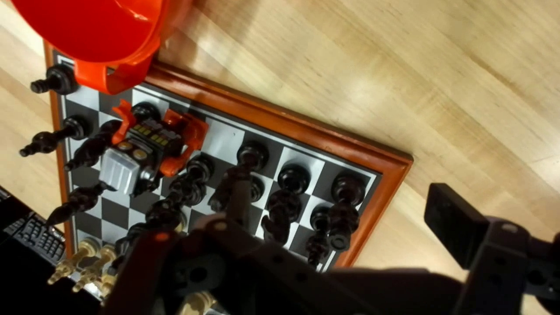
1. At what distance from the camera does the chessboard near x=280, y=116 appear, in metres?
About 0.287 metres.
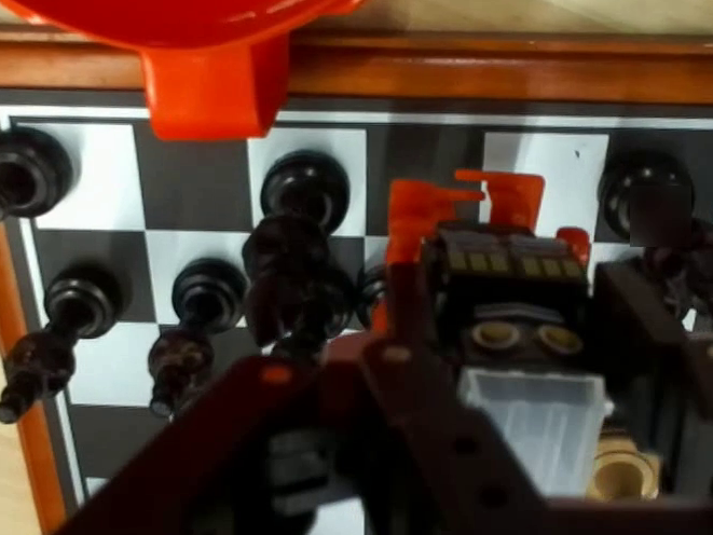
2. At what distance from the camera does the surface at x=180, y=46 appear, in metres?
About 0.191 metres.
